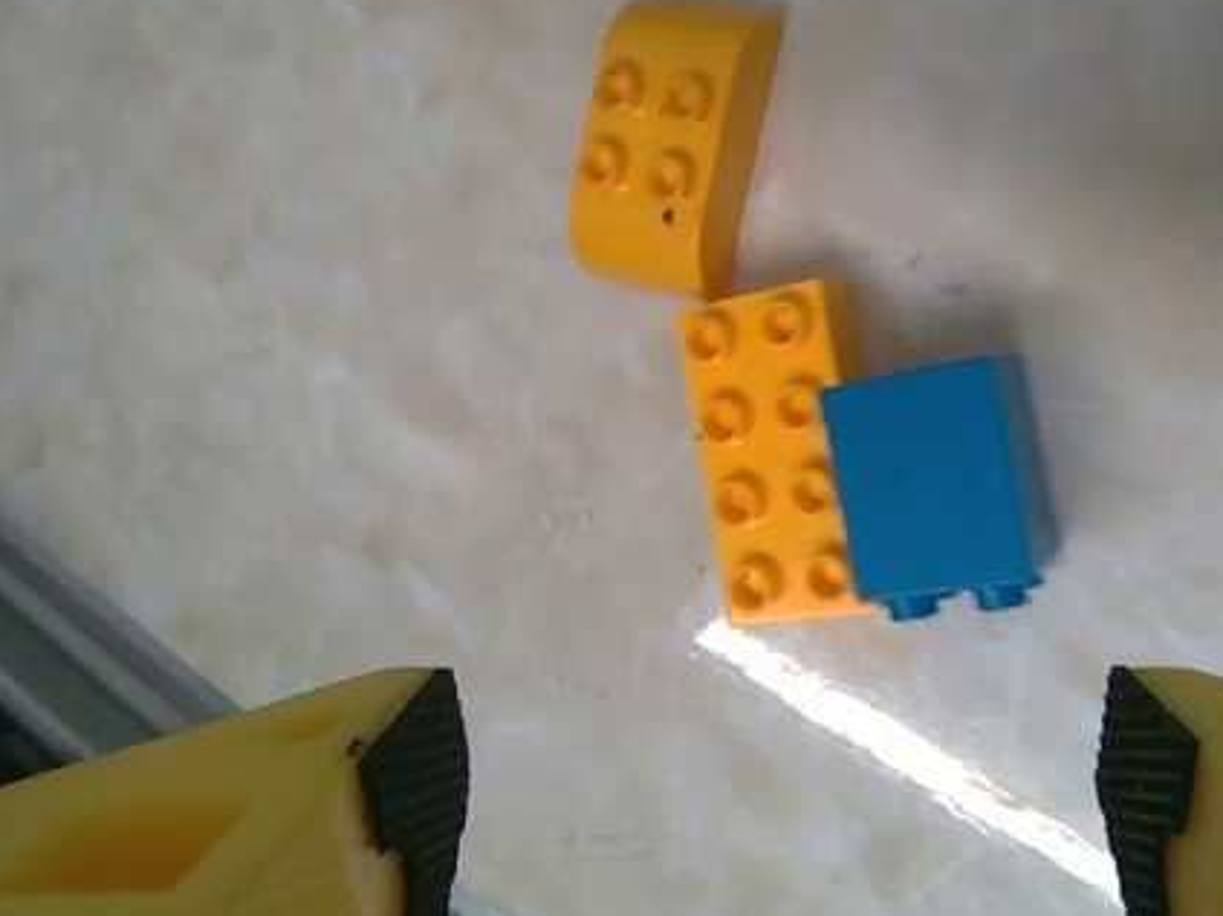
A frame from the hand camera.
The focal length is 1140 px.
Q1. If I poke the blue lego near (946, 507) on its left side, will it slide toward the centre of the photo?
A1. no

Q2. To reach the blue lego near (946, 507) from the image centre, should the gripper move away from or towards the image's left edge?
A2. away from

